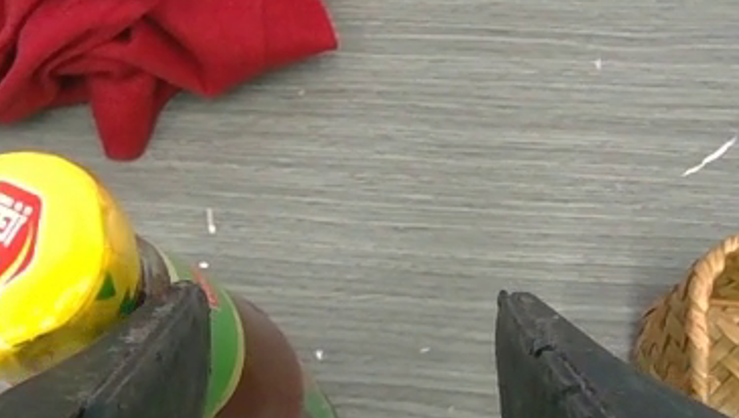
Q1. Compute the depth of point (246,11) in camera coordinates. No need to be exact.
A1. 0.32 meters

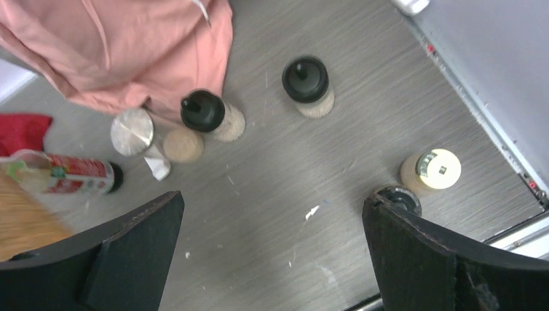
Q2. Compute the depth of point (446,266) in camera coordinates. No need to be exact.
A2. 0.07 meters

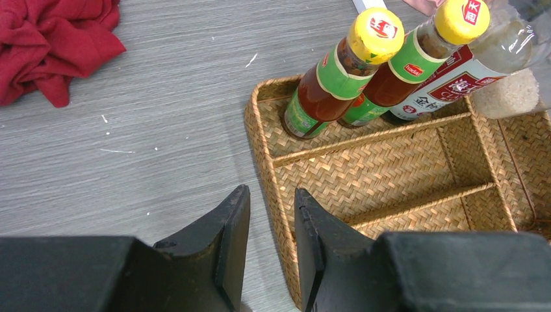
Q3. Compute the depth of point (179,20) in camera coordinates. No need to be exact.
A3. 0.35 meters

